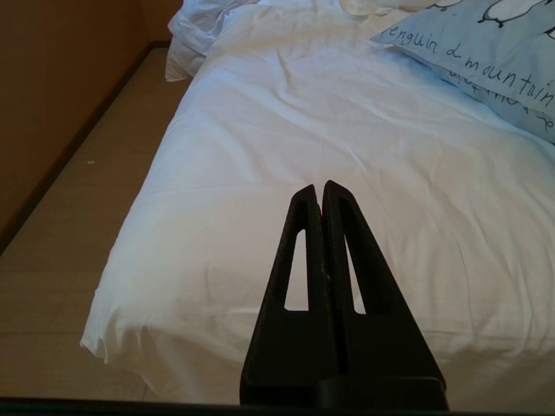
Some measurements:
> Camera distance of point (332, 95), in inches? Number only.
23.5
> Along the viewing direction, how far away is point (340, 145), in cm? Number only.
49.3
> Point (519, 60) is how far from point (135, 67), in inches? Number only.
81.5
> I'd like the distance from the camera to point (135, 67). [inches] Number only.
83.3
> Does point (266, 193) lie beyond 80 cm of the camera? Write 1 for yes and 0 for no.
0
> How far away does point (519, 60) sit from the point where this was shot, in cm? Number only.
47.6
